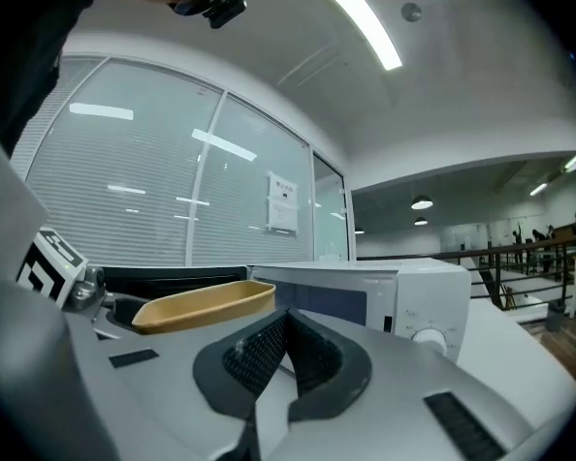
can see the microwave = YES
